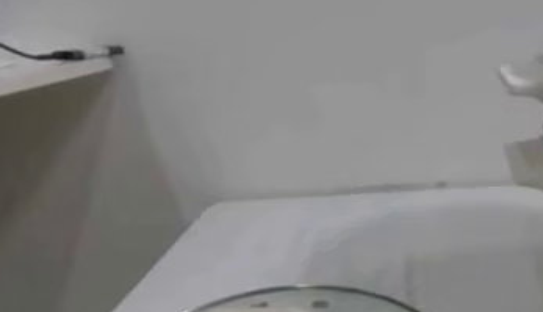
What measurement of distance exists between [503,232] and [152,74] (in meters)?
0.48

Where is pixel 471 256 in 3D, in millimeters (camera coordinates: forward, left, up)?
(477, -197, -98)

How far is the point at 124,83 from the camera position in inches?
28.56

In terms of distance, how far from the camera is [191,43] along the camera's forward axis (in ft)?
2.27

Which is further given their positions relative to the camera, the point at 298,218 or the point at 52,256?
the point at 52,256

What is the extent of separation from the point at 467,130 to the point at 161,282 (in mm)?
409

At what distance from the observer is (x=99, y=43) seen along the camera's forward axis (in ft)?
2.36

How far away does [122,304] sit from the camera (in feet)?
1.65

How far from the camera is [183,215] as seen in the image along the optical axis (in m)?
0.76

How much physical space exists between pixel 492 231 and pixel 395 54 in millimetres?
249

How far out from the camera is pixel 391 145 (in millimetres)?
667

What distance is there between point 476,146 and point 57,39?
559mm

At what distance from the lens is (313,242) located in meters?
0.57

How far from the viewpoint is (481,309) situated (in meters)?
0.39

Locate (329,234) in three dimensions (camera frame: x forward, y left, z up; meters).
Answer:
(0.578, -0.066, -0.089)

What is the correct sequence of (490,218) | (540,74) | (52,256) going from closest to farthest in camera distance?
1. (540,74)
2. (490,218)
3. (52,256)

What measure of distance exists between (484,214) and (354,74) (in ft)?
0.78

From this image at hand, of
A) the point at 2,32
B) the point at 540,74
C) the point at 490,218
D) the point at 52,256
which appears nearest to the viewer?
the point at 540,74

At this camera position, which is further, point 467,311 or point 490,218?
point 490,218

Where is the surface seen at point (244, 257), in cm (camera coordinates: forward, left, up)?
(55.4, 2.7, -10.9)

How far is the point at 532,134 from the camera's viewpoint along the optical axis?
61.9 centimetres

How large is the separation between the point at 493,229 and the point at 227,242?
0.30m
